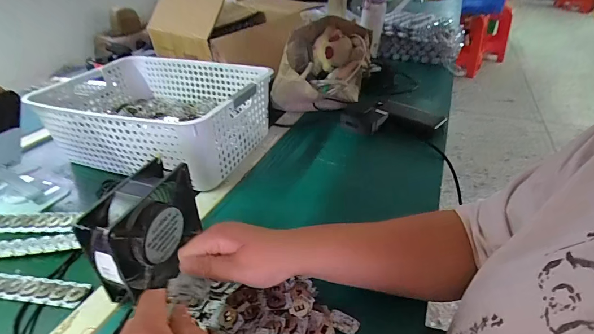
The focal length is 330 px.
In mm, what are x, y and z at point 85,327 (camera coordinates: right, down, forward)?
(-215, 164, 332)

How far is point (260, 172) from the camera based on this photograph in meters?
0.561

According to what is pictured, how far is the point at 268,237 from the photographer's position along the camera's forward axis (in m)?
0.309

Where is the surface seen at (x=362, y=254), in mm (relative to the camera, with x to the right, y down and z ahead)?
(64, 86, 320)

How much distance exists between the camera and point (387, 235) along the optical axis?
331 millimetres

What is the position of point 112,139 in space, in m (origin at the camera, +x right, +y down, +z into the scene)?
(-0.281, -0.042, 0.499)

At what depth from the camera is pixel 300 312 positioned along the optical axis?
1.045ft

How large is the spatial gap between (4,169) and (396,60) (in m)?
1.069

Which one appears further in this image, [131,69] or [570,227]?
[131,69]

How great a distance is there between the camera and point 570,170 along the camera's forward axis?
236mm

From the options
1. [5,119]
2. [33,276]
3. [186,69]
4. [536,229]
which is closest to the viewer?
[536,229]

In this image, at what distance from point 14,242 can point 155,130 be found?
232mm

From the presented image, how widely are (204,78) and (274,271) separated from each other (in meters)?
0.515

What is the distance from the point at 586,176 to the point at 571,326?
3.92 inches

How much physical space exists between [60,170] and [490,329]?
0.669 metres

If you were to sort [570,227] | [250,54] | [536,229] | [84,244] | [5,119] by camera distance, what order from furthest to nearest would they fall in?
[250,54], [5,119], [84,244], [536,229], [570,227]

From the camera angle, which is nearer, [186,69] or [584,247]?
[584,247]

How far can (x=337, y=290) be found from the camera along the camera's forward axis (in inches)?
13.77

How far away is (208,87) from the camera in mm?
700

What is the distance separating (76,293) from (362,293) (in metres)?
0.319

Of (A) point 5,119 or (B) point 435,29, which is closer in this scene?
(A) point 5,119

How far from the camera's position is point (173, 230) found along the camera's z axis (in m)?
0.367

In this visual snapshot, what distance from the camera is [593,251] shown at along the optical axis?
0.651 feet
